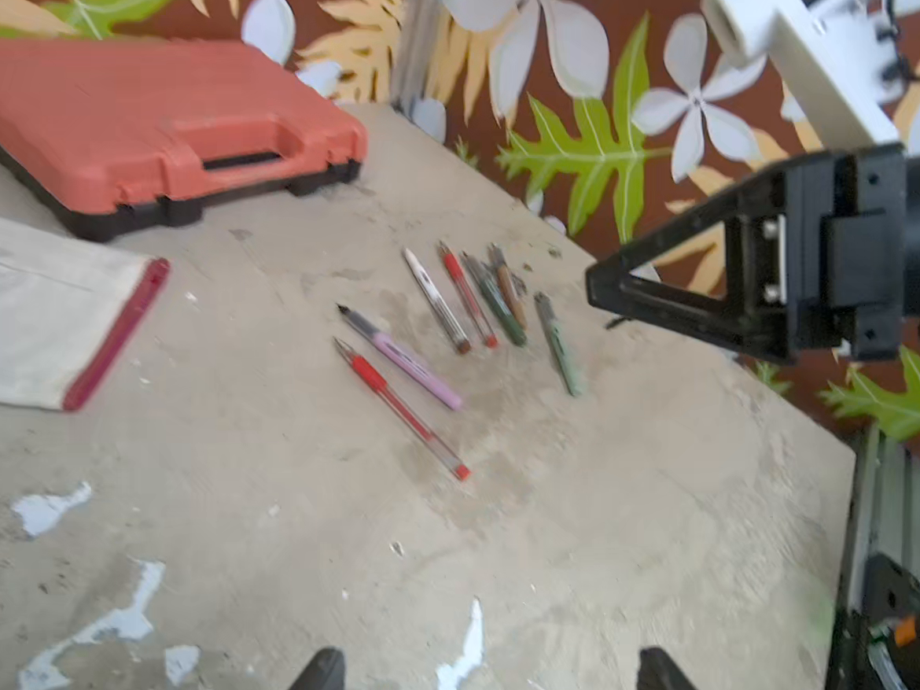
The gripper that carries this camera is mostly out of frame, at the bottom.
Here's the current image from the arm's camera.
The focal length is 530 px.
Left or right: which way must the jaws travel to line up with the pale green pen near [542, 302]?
It's right for the pale green pen near [542, 302].
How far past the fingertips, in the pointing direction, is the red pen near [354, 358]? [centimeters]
Looks like 28.2 centimeters.
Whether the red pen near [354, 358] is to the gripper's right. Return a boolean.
False
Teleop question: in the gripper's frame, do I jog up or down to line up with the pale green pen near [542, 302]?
It's down.
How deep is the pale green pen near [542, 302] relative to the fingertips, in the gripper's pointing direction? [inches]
I'd say 16.9 inches.
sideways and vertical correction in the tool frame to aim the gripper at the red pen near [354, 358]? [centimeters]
Go 9.7 centimeters left and 6.9 centimeters down.
